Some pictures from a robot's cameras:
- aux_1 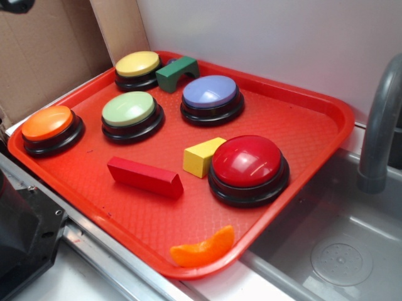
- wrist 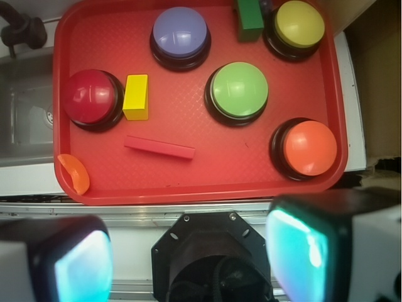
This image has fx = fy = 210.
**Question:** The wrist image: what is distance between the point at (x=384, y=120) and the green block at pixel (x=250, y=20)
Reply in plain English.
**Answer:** approx 0.234 m

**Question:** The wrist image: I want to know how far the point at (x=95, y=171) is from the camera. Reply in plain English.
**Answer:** Maybe 0.288 m.

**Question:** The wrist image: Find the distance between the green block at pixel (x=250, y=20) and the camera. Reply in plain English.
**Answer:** It's 0.271 m away.

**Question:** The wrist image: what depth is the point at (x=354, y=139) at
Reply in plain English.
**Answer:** Somewhere near 0.293 m.

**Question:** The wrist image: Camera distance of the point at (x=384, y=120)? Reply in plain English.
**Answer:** It's 0.265 m away.

